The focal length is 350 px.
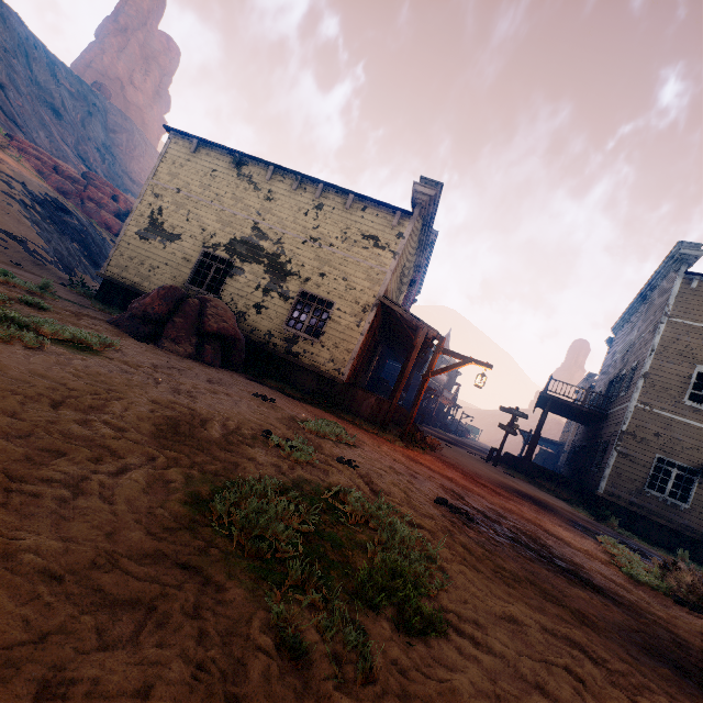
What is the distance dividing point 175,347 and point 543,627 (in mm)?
8692

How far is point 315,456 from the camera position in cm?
468

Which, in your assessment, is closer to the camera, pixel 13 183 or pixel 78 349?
pixel 78 349

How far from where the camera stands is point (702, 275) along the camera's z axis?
48.5ft

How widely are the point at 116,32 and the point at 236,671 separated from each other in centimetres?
10889

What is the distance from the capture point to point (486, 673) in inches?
73.4

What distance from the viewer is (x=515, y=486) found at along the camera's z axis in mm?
12906

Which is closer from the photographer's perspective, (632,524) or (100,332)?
(100,332)

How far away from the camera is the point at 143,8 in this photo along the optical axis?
74062 millimetres

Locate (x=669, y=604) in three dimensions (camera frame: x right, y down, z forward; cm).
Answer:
(461, 367, 510)

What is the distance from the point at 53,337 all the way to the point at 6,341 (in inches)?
45.4

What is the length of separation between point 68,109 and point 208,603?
71.9m

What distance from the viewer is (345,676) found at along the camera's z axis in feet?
4.84

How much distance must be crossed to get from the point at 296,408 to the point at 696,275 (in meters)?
17.8

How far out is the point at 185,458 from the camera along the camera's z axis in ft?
9.58

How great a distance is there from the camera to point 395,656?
170 centimetres

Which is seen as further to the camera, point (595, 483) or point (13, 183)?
point (13, 183)

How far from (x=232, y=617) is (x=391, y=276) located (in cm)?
1135

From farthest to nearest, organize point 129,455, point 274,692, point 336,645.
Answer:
point 129,455 → point 336,645 → point 274,692

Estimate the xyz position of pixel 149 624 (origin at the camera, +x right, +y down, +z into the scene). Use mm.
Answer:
(-755, 1023, 1317)

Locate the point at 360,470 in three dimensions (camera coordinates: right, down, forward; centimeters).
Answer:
(14, 173, 510)

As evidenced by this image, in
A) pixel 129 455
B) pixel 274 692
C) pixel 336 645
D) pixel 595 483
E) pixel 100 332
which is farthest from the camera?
pixel 595 483

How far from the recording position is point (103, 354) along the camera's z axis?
212 inches
